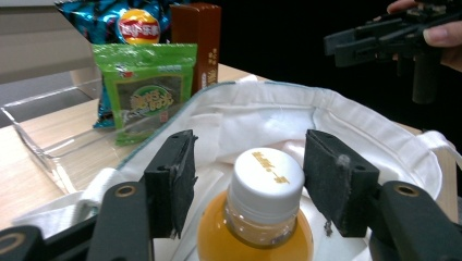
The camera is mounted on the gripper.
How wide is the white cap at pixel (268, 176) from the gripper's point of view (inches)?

around 1.0 in

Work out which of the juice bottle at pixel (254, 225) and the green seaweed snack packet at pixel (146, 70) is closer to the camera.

the juice bottle

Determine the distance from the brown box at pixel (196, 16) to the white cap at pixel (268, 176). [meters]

around 0.274 m

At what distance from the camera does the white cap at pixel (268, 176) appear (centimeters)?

around 8.2 cm

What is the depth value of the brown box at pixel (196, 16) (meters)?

around 0.298 m

